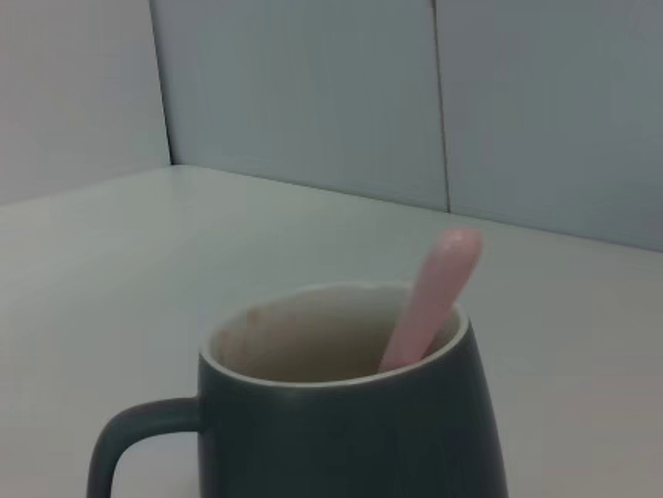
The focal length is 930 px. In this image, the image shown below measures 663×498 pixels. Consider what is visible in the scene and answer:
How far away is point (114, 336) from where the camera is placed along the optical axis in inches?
20.83

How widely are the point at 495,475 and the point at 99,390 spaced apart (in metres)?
0.244

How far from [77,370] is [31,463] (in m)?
0.094

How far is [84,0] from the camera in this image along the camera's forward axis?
34.42 inches

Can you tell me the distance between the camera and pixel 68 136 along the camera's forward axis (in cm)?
89.2

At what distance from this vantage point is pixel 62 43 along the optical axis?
0.868 metres

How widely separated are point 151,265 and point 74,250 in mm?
90

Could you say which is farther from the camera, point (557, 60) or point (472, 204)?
point (472, 204)

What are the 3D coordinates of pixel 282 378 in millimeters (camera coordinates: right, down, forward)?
(-16, 42, 305)

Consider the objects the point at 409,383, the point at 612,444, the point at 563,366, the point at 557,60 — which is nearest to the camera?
the point at 409,383

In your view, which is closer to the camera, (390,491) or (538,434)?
(390,491)

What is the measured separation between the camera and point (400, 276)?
0.581m

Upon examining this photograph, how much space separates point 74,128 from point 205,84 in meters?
0.134

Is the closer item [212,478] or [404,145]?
[212,478]

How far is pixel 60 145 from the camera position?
0.889m

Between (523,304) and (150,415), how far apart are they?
0.296m

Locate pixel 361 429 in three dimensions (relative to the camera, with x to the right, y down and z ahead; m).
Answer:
(0.008, 0.047, 0.244)

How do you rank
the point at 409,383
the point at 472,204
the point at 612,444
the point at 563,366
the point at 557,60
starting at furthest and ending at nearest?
the point at 472,204, the point at 557,60, the point at 563,366, the point at 612,444, the point at 409,383

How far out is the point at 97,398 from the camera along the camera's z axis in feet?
1.484

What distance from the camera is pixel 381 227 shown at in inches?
27.00

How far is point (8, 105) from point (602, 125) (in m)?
0.537

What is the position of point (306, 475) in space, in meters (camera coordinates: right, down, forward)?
(-0.007, 0.059, 0.248)

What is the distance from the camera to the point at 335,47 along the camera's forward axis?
28.97 inches
